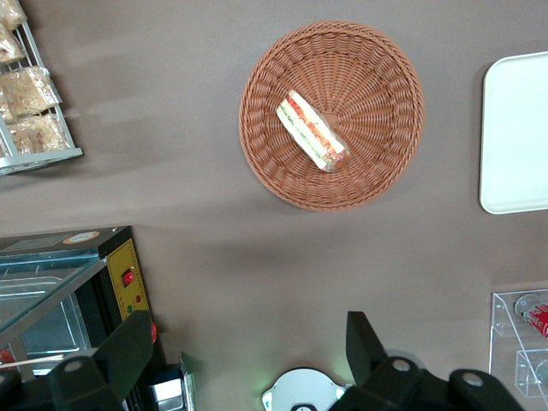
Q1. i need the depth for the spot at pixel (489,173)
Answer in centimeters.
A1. 58.8 cm

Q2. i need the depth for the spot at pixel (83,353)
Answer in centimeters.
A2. 61.1 cm

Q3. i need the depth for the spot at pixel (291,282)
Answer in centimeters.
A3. 66.8 cm

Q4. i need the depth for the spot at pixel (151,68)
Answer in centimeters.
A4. 57.2 cm

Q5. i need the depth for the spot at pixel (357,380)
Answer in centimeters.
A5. 12.8 cm

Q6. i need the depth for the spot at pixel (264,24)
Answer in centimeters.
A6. 54.5 cm

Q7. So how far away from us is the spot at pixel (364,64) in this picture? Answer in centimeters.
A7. 54.0 cm

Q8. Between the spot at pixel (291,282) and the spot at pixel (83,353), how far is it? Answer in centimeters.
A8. 41.0 cm

